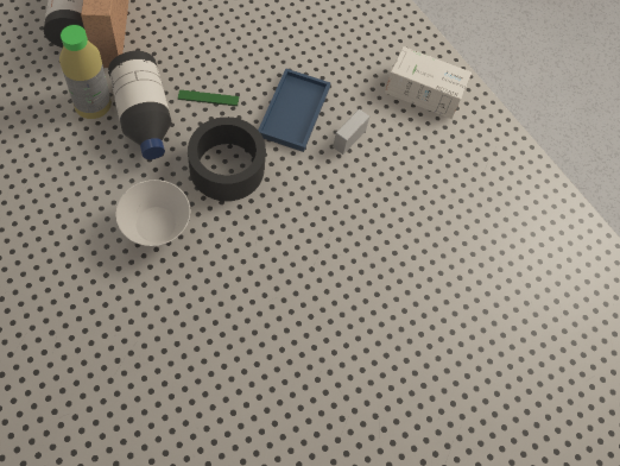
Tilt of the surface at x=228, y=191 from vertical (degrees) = 0
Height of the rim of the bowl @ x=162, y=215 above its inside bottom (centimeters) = 3.5
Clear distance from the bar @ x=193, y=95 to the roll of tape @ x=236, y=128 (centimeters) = 5.1
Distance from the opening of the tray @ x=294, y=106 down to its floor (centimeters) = 0.8
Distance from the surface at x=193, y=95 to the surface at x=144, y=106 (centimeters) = 10.5
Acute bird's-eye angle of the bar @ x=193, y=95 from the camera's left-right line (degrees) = 5
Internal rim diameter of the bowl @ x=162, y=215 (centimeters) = 8.9
